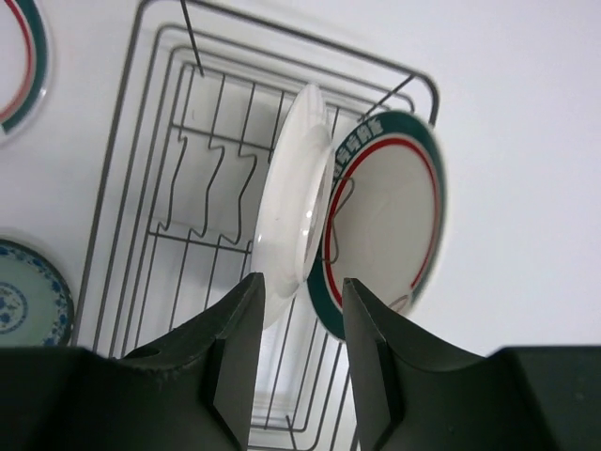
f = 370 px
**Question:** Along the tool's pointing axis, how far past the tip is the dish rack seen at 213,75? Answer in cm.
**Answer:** 29cm

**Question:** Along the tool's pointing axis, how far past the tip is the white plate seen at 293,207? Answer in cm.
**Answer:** 9cm

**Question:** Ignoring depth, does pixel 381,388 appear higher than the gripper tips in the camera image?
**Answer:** no

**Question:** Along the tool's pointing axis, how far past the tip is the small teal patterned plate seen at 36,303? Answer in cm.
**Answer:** 11cm

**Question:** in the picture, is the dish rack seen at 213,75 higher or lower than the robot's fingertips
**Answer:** higher

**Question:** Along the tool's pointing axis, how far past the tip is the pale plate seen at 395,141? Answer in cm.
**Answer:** 17cm

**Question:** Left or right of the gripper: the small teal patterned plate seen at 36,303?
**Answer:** left

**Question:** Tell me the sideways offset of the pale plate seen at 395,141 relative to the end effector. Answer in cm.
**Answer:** 8cm right

